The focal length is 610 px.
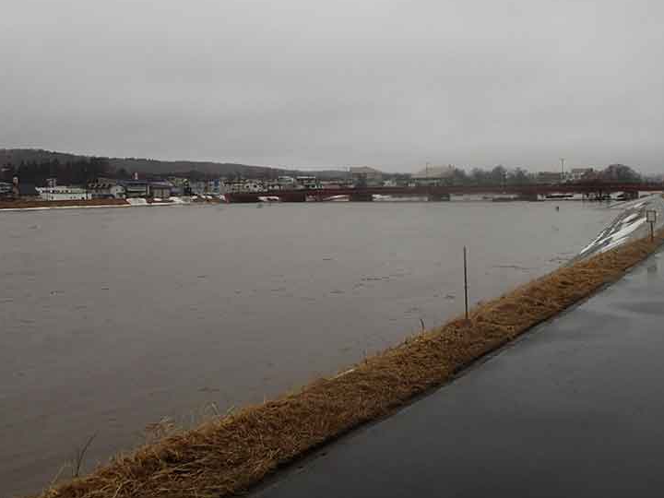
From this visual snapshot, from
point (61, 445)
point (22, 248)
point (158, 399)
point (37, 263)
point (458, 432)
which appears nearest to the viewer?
point (458, 432)

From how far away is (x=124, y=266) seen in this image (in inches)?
914

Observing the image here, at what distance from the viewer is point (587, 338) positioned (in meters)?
8.39

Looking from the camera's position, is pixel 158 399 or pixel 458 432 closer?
pixel 458 432

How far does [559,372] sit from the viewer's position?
6.93 meters

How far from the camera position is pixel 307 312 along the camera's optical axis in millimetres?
13267

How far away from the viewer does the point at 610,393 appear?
20.1ft

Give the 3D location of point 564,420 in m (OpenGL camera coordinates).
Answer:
(2.05, -1.52, -5.47)

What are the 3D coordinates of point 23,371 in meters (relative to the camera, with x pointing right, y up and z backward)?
(-4.74, -1.88, -9.24)

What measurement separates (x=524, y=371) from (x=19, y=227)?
5324 cm

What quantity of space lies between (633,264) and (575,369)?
384 inches

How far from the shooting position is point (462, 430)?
530cm

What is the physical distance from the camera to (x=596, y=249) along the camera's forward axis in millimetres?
24300

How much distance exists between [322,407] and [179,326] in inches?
272

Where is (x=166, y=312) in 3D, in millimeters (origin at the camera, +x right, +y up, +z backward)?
(-3741, -1428, -13690)

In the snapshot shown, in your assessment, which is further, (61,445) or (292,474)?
(61,445)

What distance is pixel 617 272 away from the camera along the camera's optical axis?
46.0 feet

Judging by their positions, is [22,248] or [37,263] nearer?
[37,263]

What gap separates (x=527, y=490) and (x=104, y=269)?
20.5m

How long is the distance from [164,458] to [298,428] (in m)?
1.17

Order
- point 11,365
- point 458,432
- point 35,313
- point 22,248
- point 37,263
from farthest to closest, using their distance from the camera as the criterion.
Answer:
point 22,248
point 37,263
point 35,313
point 11,365
point 458,432

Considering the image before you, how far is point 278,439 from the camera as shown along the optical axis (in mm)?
5140

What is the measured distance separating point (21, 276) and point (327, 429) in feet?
61.2
